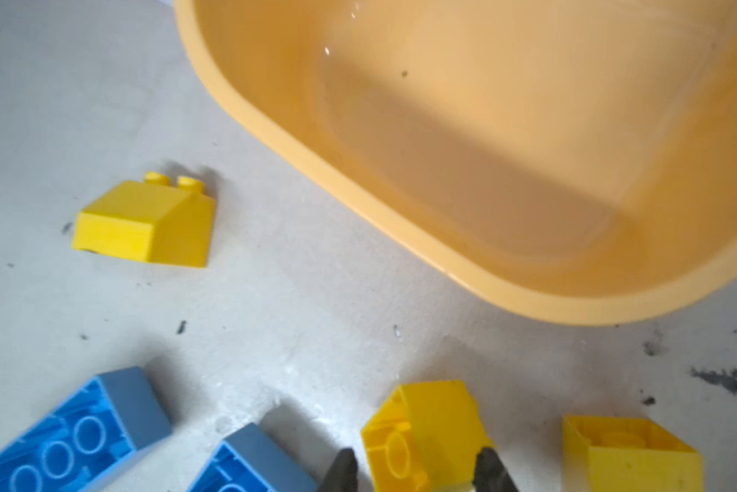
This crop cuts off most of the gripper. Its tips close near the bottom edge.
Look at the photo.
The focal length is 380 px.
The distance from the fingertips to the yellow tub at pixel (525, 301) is 5.1cm.
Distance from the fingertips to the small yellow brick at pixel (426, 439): 1.6cm.
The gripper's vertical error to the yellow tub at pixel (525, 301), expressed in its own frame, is 4.3cm up.
